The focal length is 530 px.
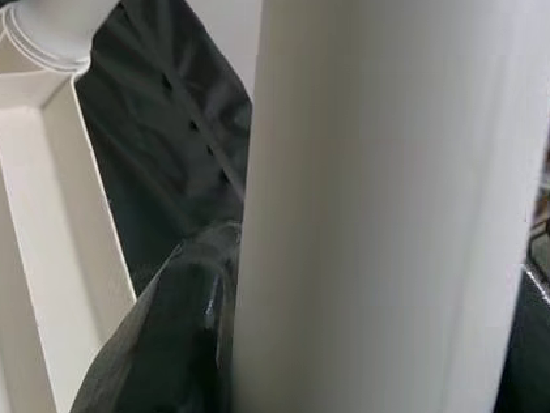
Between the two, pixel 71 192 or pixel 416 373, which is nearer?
pixel 416 373

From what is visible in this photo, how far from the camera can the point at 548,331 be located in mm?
59

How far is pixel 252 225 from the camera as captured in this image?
0.061 meters

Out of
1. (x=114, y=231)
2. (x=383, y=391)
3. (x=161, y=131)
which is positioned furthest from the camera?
(x=161, y=131)

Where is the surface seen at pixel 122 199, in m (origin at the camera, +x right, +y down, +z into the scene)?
(-0.103, -0.005, 0.359)

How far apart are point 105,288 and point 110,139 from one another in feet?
0.432

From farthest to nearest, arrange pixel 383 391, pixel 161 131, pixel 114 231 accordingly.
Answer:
pixel 161 131 → pixel 114 231 → pixel 383 391

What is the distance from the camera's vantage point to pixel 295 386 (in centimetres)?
5.6

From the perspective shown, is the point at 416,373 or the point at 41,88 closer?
the point at 416,373

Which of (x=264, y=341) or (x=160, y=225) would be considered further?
(x=160, y=225)

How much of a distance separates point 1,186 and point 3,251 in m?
0.035

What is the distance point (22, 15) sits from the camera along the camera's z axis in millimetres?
336

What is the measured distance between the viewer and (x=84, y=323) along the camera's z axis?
11.20 inches

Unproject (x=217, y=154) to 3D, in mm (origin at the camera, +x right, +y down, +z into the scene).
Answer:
(-51, -46, 475)

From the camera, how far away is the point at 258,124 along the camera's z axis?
0.062m

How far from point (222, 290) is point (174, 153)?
0.376 meters

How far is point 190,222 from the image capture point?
39.6 cm

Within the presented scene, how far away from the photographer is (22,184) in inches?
12.25

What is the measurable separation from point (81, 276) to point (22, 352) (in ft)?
0.227

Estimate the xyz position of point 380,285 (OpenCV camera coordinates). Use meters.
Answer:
(0.011, 0.008, 0.053)

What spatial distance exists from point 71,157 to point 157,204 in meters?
0.072

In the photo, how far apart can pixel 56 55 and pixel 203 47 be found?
0.811 feet

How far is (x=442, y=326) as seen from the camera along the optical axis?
0.054m
